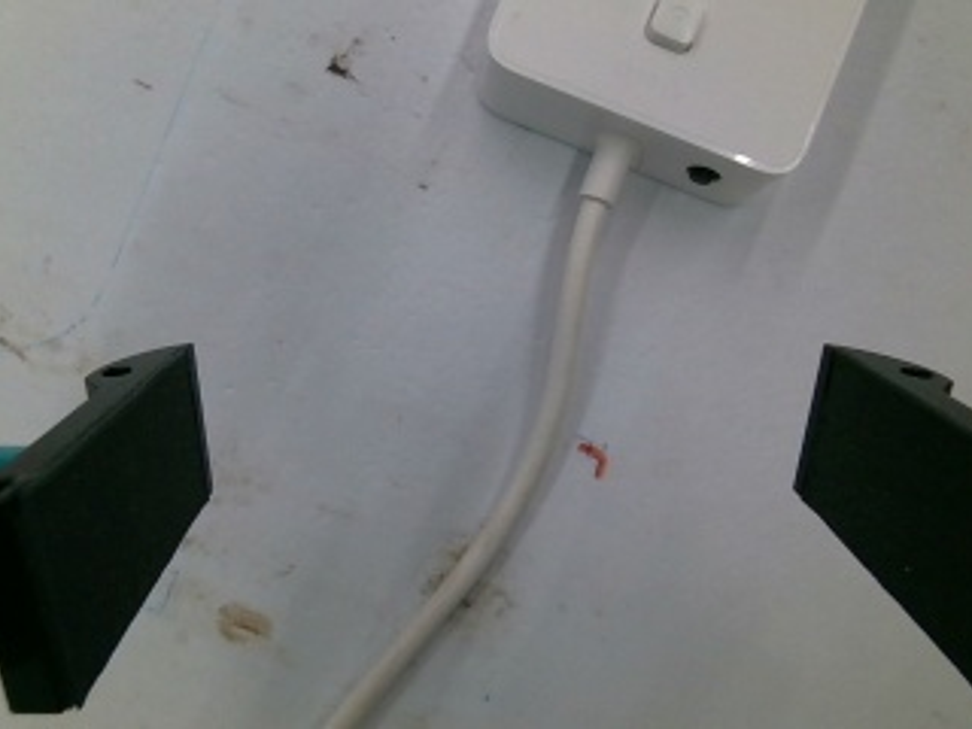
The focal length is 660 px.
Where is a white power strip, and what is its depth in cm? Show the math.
Pixel: (700, 77)
Endpoints: (484, 101), (824, 101)
Span in pixels = 824 - 484 = 340 px
Physical span ≈ 8.7 cm
Distance = focal length * physical span / span in pixels = 660 * 8.7 / 340 = 16.9 cm
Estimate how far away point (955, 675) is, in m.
0.187
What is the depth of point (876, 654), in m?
0.187
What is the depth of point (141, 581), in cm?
8.2
